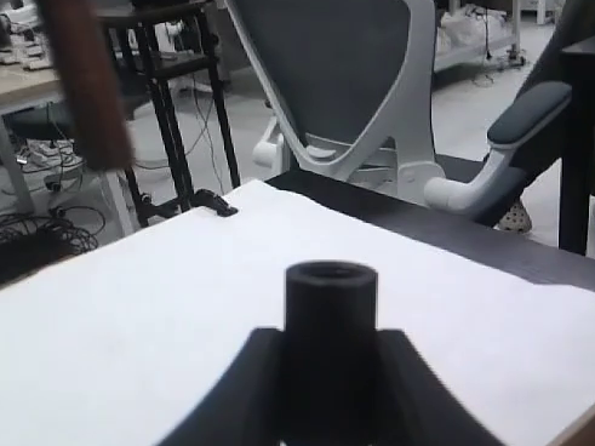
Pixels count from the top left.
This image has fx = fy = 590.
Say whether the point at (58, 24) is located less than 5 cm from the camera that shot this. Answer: nope
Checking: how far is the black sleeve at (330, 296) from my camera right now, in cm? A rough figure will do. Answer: 10 cm
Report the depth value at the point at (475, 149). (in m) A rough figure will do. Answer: 2.67 m
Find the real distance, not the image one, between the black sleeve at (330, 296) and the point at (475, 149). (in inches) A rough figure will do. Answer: 107 in
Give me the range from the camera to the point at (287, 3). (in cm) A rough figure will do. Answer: 105 cm
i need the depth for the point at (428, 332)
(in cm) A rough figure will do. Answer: 48 cm
